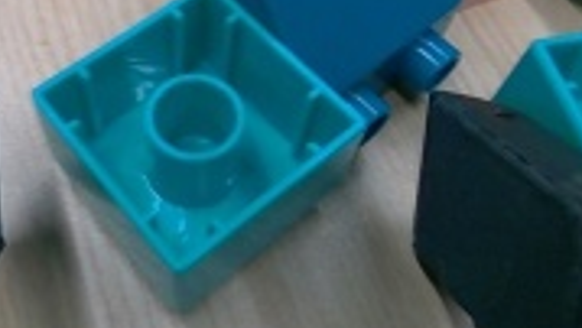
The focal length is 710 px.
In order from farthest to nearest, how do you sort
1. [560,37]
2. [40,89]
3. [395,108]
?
[395,108] > [560,37] > [40,89]

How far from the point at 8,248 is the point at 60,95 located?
0.030 meters

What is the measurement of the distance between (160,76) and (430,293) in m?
0.050

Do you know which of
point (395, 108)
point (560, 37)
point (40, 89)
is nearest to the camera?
point (40, 89)

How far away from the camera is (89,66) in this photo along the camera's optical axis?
3.68 inches

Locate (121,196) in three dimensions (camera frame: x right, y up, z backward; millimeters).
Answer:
(-21, -4, -85)

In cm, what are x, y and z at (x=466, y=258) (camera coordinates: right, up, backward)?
(1.9, -1.0, -8.6)

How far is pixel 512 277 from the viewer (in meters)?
0.078

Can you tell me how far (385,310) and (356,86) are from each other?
0.032 meters

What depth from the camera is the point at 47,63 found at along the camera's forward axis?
11.8 cm

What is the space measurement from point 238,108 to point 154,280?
0.027m

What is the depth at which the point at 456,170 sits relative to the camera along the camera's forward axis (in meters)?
0.086

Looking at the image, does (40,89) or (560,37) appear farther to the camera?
(560,37)

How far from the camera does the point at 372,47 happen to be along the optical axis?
10.4 cm

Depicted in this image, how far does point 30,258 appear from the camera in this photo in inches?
4.09

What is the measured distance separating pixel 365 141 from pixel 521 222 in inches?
1.73

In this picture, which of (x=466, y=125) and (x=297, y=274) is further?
(x=297, y=274)

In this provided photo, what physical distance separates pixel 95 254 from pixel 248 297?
0.077 feet

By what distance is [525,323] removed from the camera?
0.254 ft

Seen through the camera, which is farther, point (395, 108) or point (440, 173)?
point (395, 108)

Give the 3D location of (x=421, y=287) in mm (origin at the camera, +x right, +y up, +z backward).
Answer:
(18, -18, -111)

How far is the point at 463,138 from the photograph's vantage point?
0.275ft

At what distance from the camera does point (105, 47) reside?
94 millimetres
